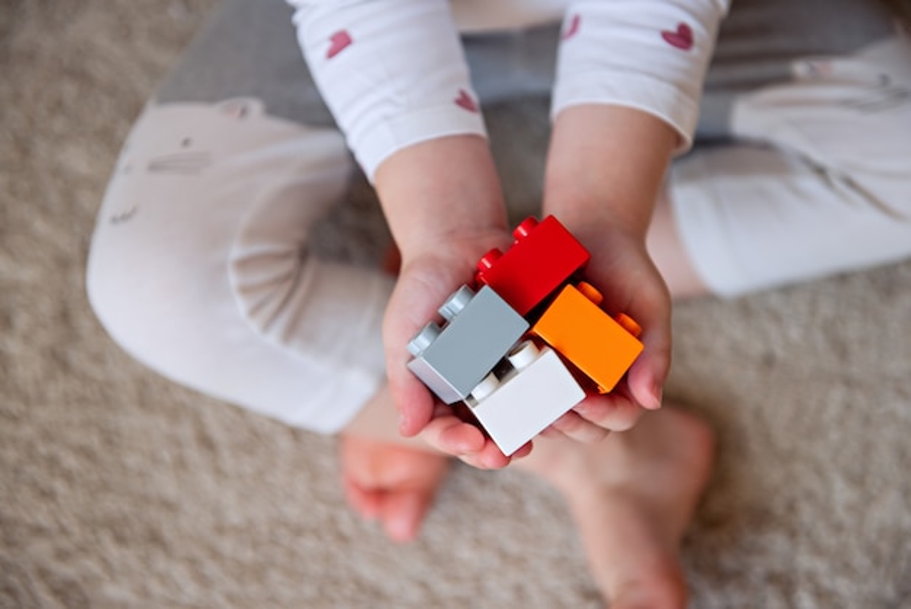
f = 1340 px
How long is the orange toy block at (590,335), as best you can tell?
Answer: Around 2.9 cm.
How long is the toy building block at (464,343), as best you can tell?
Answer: Around 3.3 cm.
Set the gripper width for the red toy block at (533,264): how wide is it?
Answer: Around 2.8 cm.
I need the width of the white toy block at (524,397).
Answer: Around 2.9 cm.
